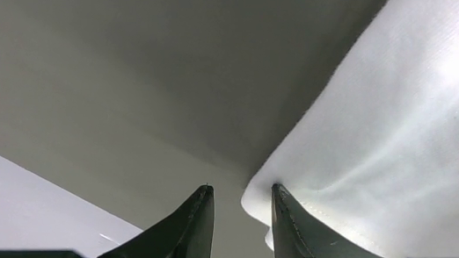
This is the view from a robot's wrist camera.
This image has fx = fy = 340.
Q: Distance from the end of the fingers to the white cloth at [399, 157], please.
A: roughly 0.069 meters
